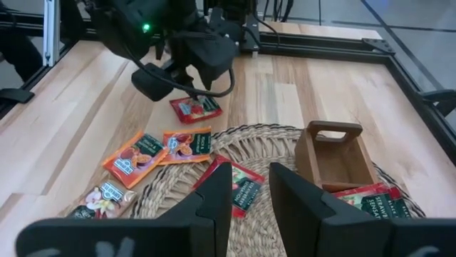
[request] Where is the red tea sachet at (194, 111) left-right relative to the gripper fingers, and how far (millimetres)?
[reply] Something like 70 millimetres left.
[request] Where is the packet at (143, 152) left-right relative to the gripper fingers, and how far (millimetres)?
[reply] Something like 135 millimetres left.
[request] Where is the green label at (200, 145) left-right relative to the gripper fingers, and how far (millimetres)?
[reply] Something like 53 millimetres left.
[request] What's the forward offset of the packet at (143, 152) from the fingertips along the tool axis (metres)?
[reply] Approximately 0.206 metres.
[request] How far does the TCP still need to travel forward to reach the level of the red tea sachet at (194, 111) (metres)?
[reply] Approx. 0.284 metres.
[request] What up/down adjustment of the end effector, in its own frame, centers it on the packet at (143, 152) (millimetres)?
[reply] Go 93 millimetres down.
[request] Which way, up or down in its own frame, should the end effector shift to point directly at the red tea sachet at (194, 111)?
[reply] It's down.
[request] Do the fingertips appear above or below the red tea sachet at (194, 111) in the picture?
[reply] In the picture, the fingertips are below the red tea sachet at (194, 111).
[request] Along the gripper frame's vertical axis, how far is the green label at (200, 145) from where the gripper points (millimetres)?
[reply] Shift 87 millimetres down.
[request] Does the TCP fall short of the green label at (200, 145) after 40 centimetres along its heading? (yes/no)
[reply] No
